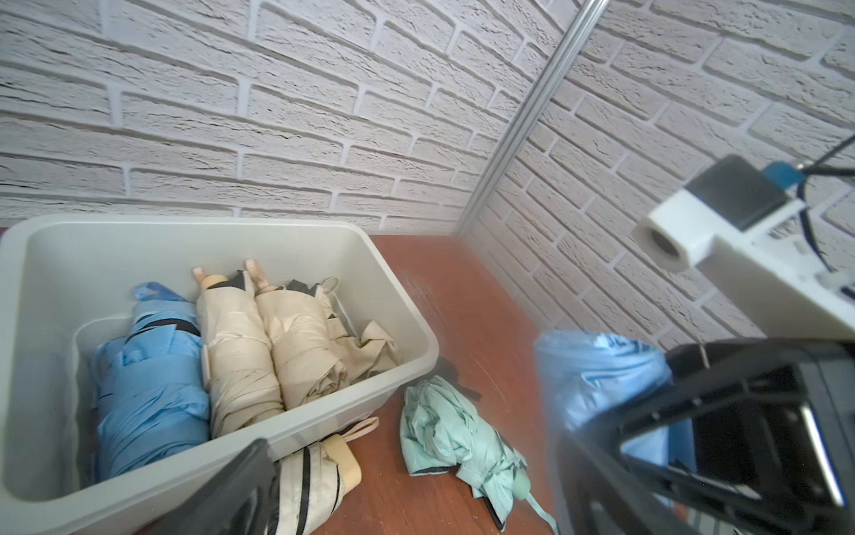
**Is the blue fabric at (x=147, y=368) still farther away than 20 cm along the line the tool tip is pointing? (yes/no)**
no

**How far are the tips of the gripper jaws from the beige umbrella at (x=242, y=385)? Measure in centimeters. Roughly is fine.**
22 cm in a straight line.

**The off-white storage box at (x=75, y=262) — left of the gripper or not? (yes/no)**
yes

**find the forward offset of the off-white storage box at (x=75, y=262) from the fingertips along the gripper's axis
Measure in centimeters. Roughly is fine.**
Looks like 16 cm.

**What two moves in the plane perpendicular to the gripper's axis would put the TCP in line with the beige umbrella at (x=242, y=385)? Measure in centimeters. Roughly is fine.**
Go 15 cm to the left and 10 cm down.

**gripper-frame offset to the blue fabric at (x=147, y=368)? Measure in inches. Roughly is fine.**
In the end effector's frame, the offset from the fingertips to the blue fabric at (x=147, y=368) is 9 in to the left, 3 in down and 5 in forward.

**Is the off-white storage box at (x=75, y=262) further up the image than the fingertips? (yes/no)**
Yes.

